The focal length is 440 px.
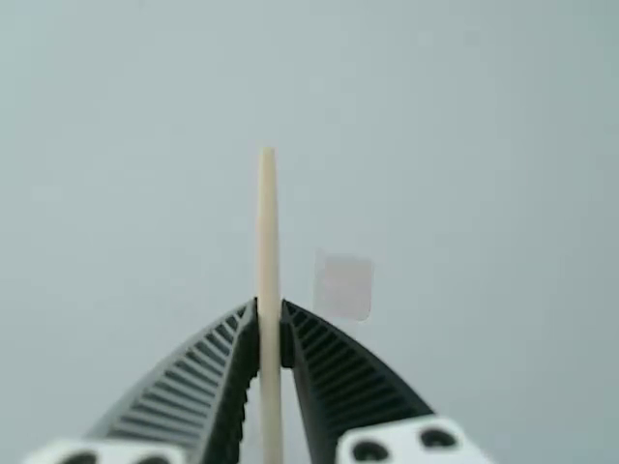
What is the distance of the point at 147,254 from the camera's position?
0.383 meters

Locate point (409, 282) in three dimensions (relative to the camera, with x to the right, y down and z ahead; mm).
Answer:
(92, 46, 402)

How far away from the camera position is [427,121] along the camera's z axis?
0.395 m

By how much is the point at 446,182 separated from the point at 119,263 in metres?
0.301

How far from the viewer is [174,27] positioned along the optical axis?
37.9cm

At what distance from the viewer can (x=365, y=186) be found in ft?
1.304

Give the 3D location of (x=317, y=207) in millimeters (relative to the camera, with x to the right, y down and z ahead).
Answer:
(7, -23, 392)

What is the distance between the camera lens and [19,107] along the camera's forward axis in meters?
0.376

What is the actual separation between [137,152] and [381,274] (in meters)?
0.241

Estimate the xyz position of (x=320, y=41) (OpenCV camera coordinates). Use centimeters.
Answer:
(1.0, -16.9, 38.7)

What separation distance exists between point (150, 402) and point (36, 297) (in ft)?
1.172

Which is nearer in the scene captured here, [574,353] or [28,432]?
[28,432]

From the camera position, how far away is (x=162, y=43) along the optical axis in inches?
14.94

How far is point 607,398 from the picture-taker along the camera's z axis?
0.426 meters

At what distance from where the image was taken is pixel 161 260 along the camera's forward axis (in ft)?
1.259

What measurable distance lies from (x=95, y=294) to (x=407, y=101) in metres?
0.323

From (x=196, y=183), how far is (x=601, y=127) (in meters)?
0.375

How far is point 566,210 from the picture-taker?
0.413m

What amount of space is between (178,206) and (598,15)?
42.0 centimetres
